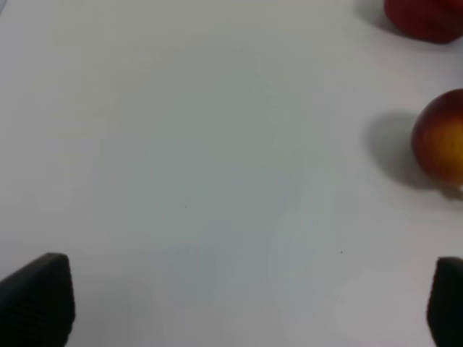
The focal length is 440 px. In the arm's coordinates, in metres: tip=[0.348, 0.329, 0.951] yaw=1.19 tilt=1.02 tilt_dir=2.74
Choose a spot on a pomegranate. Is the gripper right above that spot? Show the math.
Pomegranate: pixel (441, 141)
Going straight down, the gripper lands: below the image
Gap right in the image ~ 0.167 m
Gap up in the image ~ 0.179 m
Image right, in the arm's axes = (cos(yaw), sin(yaw)) = (cos(1.19), sin(1.19)) = (0.372, 0.928)
Image up, in the arm's axes = (-sin(yaw), cos(yaw)) = (-0.928, 0.372)
Move = gap right * image right + gap up * image up = 0.167 * (0.372, 0.928) + 0.179 * (-0.928, 0.372) = (-0.104, 0.222) m
New position = tip + move = (0.348, 0.329) + (-0.104, 0.222) = (0.244, 0.551) m
Distance to move = sqrt((-0.104)**2 + 0.222**2) = 0.245 m
Lined up (within 0.02 m)? 0.245 >= 0.02, so no
